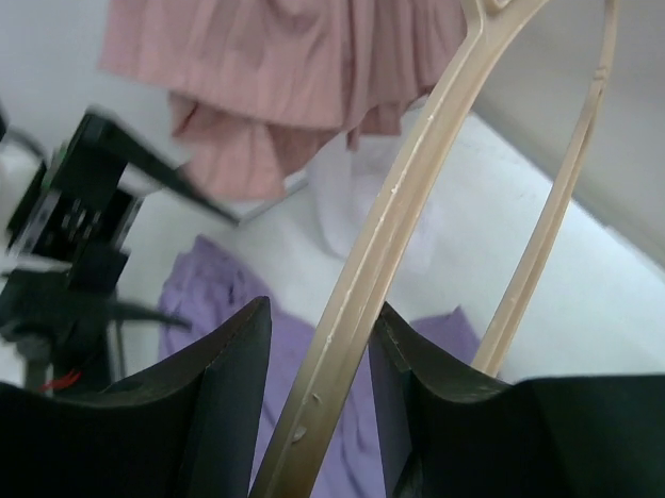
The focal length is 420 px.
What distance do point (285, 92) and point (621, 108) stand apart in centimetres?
49.8

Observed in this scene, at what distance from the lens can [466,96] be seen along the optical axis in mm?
138

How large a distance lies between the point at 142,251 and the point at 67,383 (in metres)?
0.22

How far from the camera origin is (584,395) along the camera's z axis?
33 mm

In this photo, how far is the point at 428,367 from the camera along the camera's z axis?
0.08 m

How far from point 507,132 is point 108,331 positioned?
74.2 cm

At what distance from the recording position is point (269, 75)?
336 mm

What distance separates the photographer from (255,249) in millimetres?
646

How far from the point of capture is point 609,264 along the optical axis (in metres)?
0.58

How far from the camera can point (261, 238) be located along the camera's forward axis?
65.7cm

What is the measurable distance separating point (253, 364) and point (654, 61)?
63.5cm

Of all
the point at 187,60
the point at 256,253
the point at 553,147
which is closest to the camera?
the point at 187,60

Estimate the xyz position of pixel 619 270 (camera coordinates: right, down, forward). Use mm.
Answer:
(398, 30, 575)

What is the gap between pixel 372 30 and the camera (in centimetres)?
36.6

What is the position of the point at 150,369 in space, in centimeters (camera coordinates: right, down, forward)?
(-3.7, 2.5, 8.6)

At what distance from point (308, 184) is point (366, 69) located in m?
0.35

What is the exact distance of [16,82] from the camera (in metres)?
0.56

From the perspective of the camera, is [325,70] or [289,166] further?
[289,166]

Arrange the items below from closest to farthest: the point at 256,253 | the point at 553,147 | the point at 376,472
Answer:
the point at 376,472 → the point at 256,253 → the point at 553,147

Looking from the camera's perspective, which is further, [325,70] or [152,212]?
[152,212]

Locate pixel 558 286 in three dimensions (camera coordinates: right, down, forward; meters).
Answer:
(0.307, 0.051, 0.566)

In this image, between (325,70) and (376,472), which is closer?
(325,70)

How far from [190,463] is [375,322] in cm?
6.1
